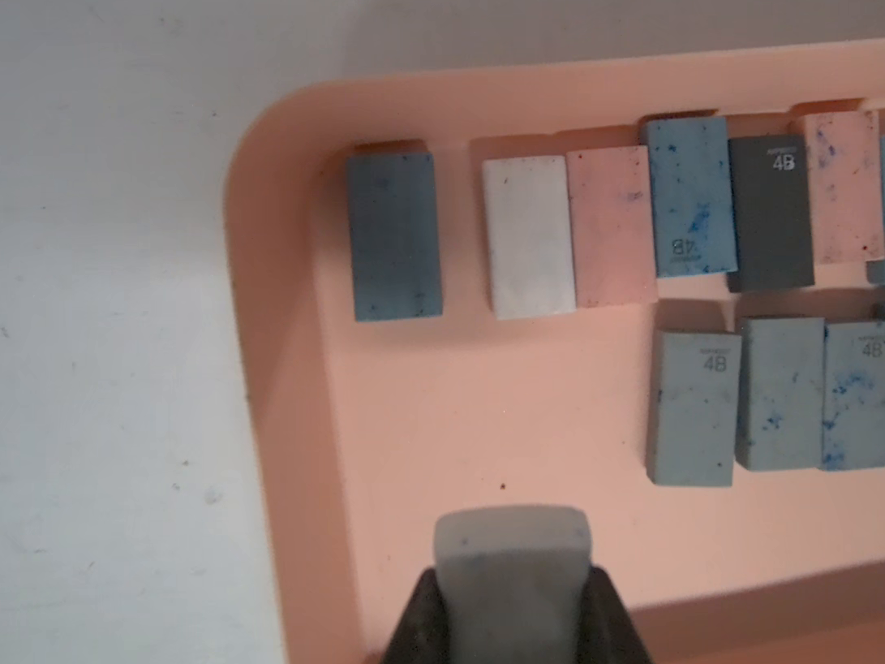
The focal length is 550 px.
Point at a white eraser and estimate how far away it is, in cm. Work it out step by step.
Position in the image: (521, 184)
Edges: (488, 240), (571, 234)
Apparent size = √((571 - 488)² + (240 - 234)²) = 83 px
True size ≈ 2.5 cm
Depth = focal length · true size / apparent size = 550 · 2.5 / 83 = 16.6 cm
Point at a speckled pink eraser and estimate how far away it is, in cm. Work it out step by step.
Position in the image: (607, 174)
Edges: (572, 229), (652, 223)
Apparent size = √((652 - 572)² + (229 - 223)²) = 80 px
True size ≈ 2.4 cm
Depth = focal length · true size / apparent size = 550 · 2.4 / 80 = 16.5 cm
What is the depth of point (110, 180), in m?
0.159
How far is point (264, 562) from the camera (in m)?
0.170
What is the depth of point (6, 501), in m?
0.161
